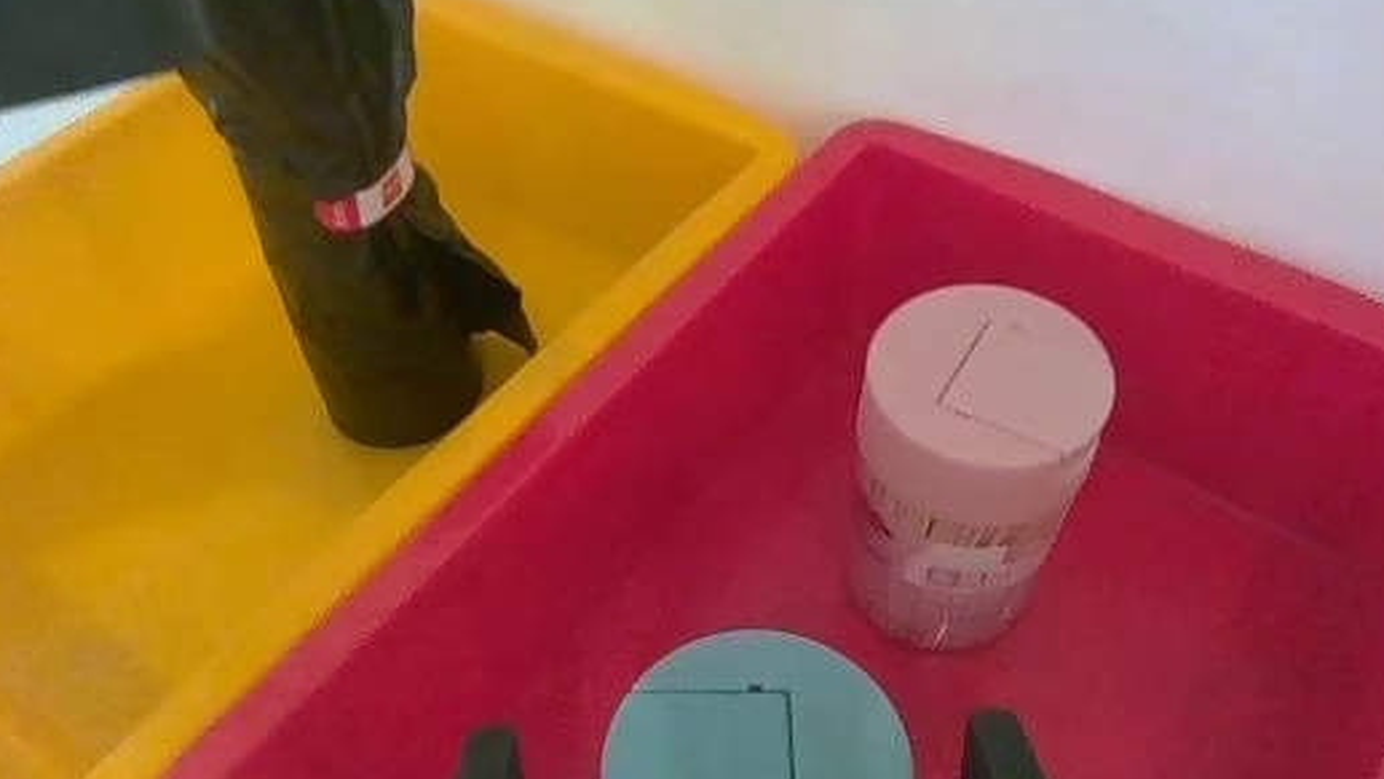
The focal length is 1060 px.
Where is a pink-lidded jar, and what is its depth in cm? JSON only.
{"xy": [991, 386], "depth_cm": 20.8}
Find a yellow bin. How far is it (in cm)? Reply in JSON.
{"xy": [103, 501], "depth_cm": 30.1}
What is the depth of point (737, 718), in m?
0.168
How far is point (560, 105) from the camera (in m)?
0.312
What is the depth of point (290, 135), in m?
0.216
